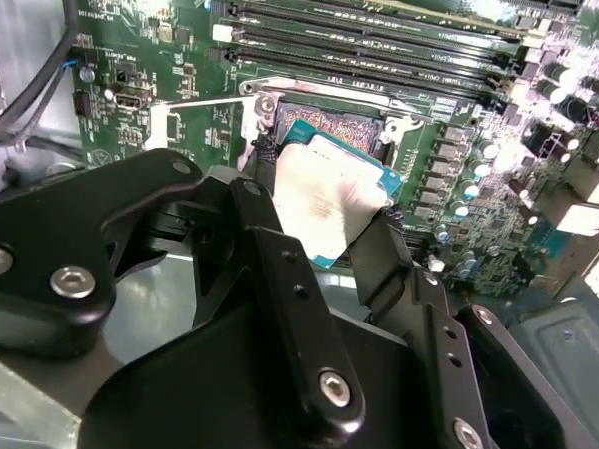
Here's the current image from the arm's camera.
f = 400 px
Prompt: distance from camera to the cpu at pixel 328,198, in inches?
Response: 5.8

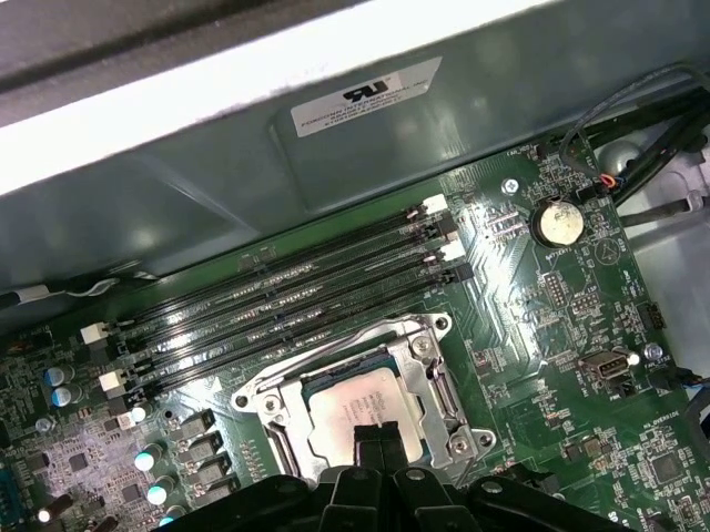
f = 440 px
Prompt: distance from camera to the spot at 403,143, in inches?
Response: 5.2

